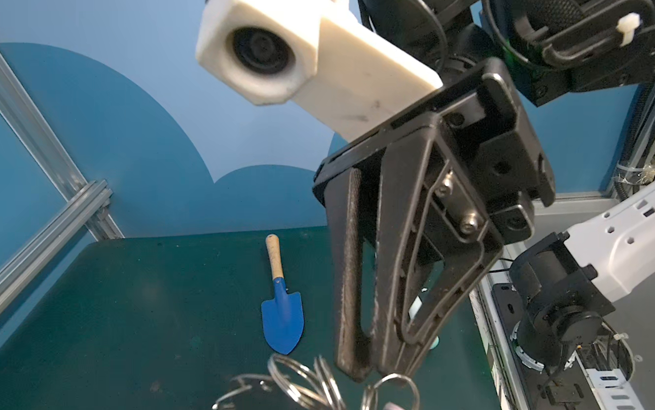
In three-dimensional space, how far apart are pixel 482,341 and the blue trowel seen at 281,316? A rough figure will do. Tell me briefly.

Just about 28 centimetres.

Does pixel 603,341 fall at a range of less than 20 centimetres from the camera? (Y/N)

N

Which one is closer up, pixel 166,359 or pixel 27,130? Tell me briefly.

Going with pixel 166,359.

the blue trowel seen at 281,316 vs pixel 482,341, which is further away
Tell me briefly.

The blue trowel seen at 281,316, I'd say.

